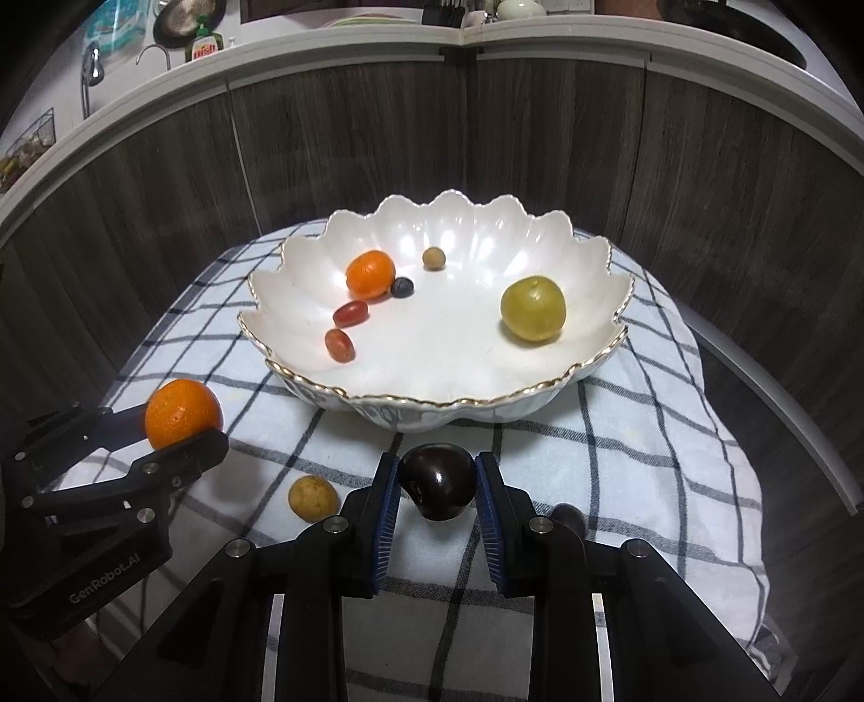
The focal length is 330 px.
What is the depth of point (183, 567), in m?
0.130
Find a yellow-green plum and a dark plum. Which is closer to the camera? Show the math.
Yellow-green plum: pixel (533, 309), depth ≈ 21.6 cm
Dark plum: pixel (438, 479), depth ≈ 10.6 cm
Depths: 10.6 < 21.6
Closer to the camera: dark plum
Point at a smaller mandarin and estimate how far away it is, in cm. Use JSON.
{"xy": [370, 273], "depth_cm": 27.0}
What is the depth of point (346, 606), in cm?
12.9
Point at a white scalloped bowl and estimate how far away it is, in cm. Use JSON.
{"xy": [570, 373], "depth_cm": 15.0}
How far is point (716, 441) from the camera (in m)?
0.169
